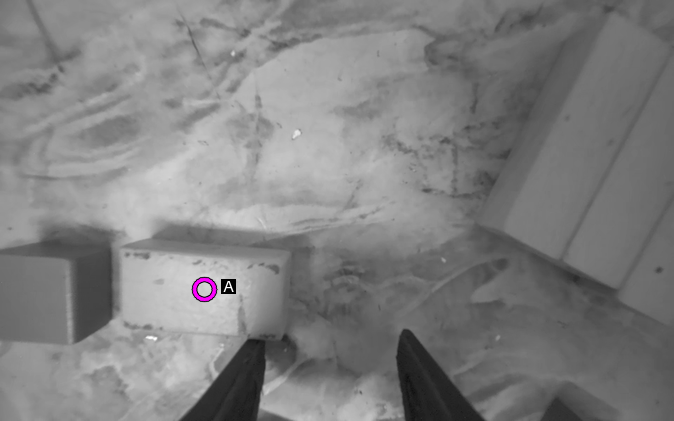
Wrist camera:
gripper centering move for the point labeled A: 0.043m to the left / 0.027m up
